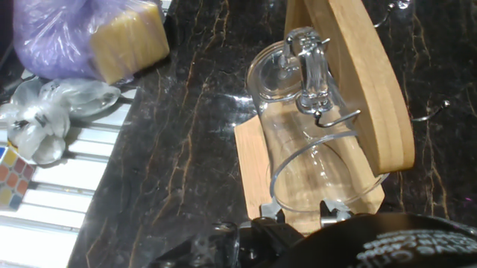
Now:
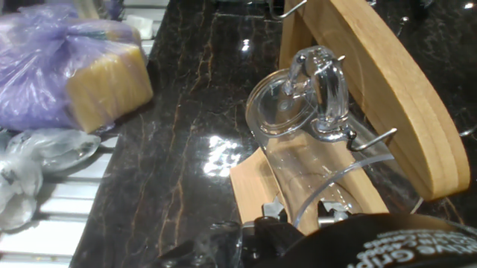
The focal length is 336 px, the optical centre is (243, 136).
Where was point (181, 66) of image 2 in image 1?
[198, 23]
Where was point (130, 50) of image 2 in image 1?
[149, 8]
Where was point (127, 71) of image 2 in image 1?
[145, 28]
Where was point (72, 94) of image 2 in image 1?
[95, 49]
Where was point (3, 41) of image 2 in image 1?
out of view
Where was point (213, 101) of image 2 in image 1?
[226, 60]
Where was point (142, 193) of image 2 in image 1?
[156, 143]
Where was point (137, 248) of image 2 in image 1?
[149, 189]
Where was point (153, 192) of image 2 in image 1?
[166, 142]
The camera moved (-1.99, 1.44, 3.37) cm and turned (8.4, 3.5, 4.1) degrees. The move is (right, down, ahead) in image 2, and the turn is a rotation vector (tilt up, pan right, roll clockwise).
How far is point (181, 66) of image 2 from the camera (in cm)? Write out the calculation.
Match in image 1: (198, 23)
Lens distortion: small
With the camera's turn undone = (198, 23) rotated by (-8.4, -3.5, -4.1) degrees = (173, 79)
Shift in y = 79 - 66 = 13 px
Pixels from centre = 79 - 136 = -57 px
Depth = (focal length * move down - pixels from centre * move ahead) / shift = (336 * 1.44 - (-57) * 3.37) / 13 = (483.84 - (-192.09)) / 13 = 675.93 / 13 = 52.0 cm
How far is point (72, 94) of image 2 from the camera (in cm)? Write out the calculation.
Match in image 1: (95, 49)
Lens distortion: small
With the camera's turn undone = (95, 49) rotated by (-8.4, -3.5, -4.1) degrees = (70, 110)
Shift in y = 110 - 94 = 16 px
Pixels from centre = 110 - 136 = -26 px
Depth = (focal length * move down - pixels from centre * move ahead) / shift = (336 * 1.44 - (-26) * 3.37) / 16 = (483.84 - (-87.62)) / 16 = 571.46 / 16 = 35.7 cm
